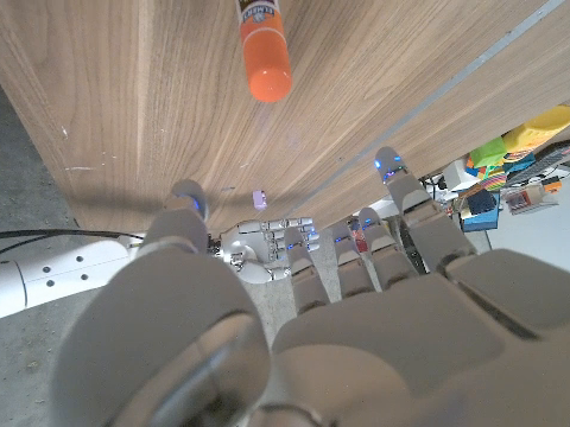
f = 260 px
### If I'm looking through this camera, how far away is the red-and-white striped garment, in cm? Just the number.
Can't see any red-and-white striped garment.

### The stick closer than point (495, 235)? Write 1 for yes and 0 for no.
1

